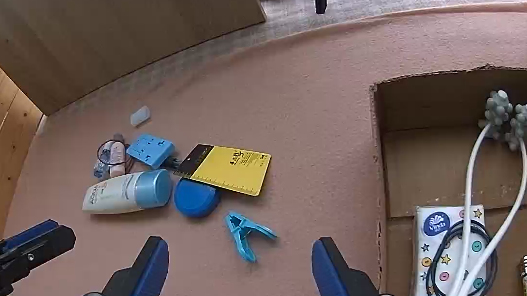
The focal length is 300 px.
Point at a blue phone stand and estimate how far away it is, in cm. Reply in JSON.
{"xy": [151, 148], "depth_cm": 34.2}
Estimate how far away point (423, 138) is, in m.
0.217
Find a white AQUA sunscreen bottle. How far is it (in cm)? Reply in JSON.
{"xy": [125, 194], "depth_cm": 30.9}
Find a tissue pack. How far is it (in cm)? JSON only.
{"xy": [434, 243], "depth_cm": 16.0}
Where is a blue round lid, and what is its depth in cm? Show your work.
Pixel: (197, 198)
Edges: (191, 218), (200, 183)
Span in the image = √((200 - 191)² + (218 - 183)²) = 36 px
Actual span ≈ 3.6 cm
Distance = focal length · actual span / span in the image = 300 · 3.6 / 36 = 30.0 cm
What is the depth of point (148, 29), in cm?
41.0
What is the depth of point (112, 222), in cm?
34.0
